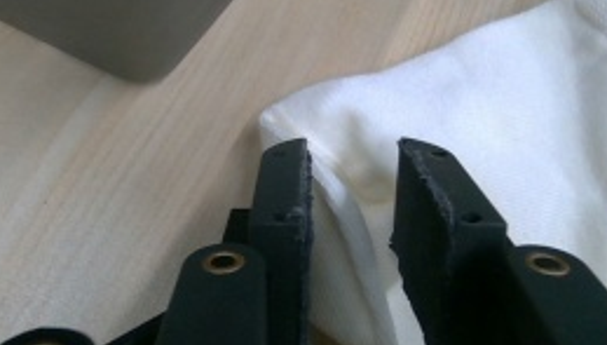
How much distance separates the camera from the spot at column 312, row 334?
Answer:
That's 9.7cm.
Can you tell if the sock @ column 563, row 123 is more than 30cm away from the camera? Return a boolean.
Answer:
False
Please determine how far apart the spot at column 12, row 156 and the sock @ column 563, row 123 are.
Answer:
~13.3cm
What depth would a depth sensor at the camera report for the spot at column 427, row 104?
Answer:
11.3cm or so.
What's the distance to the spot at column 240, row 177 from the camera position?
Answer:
It's roughly 12.5cm from the lens.
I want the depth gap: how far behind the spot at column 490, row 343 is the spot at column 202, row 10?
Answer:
5.6cm behind.
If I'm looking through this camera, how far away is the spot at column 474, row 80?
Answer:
I'd estimate 12.3cm.
